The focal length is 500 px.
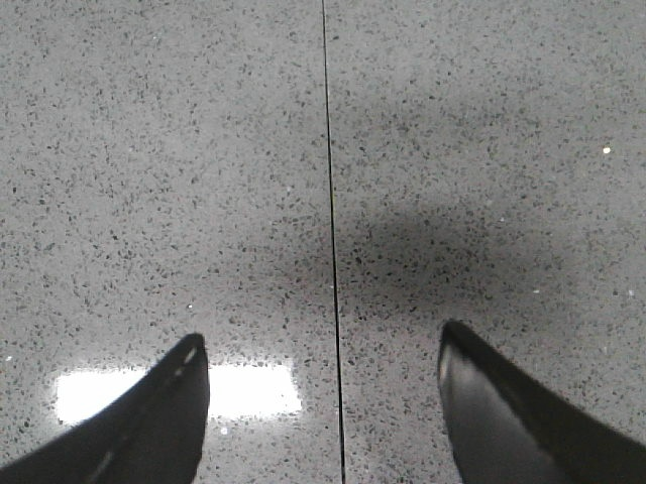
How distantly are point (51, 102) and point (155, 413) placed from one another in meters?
0.256

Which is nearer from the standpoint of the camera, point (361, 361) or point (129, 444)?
point (129, 444)

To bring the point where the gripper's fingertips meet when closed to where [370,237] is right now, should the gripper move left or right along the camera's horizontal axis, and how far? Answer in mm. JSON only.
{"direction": "right", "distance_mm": 26}

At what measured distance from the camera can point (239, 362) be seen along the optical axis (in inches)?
10.60

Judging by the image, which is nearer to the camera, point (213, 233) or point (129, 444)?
point (129, 444)

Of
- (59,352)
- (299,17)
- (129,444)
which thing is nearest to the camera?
(129,444)

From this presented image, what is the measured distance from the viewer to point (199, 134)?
281 millimetres

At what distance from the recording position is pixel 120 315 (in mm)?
270

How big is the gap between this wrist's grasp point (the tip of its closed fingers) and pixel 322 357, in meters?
0.159

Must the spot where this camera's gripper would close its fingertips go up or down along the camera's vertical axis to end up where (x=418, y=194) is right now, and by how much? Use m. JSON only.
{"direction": "up", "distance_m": 0.052}

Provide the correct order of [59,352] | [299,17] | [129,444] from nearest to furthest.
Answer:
1. [129,444]
2. [59,352]
3. [299,17]

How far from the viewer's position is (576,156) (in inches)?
11.23

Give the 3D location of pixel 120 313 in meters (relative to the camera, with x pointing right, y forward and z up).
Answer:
(-0.108, 0.270, -0.045)

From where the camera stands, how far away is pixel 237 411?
26.7 centimetres

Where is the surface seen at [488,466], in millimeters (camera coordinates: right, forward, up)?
(30, 88, -41)

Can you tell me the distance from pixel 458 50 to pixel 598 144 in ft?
0.314

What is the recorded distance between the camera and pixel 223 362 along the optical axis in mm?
269

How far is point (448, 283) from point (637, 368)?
11.2 cm

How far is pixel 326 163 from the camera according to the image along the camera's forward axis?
0.923 feet

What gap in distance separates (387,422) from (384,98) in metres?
0.180

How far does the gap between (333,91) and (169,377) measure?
0.225 metres

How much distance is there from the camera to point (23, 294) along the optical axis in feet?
0.886

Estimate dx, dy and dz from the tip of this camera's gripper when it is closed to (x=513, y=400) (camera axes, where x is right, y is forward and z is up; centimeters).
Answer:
(2.8, -3.6, 0.5)

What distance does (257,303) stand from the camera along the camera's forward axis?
0.273 m

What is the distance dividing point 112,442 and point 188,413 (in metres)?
0.025

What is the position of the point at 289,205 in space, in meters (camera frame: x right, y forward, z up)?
(-0.017, 0.278, 0.014)

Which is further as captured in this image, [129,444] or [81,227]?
[81,227]
